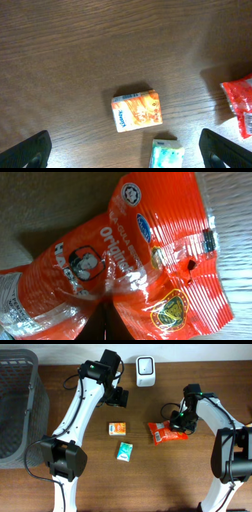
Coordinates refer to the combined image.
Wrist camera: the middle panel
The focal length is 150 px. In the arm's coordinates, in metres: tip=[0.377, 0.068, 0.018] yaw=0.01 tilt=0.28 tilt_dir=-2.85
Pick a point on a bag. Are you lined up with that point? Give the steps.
Bag: pixel (111, 261)
Where the gripper would land: (114, 284)
Gap right in the image ≈ 0.002 m
Gap up in the image ≈ 0.035 m
Image right, in the arm's axes = (cos(yaw), sin(yaw)) = (cos(0.01), sin(0.01)) = (1.000, 0.010)
Image up, in the arm's axes = (-sin(yaw), cos(yaw)) = (-0.010, 1.000)
Move = gap right × image right + gap up × image up = 0.002 × (1.000, 0.010) + 0.035 × (-0.010, 1.000) = (0.002, 0.035) m
Goal = tip + move = (0.377, 0.068) + (0.002, 0.035) = (0.379, 0.103) m
Distance to move = √(0.002² + 0.035²) = 0.035 m
Lined up (within 0.02 m)? 0.035 ≥ 0.02, so no
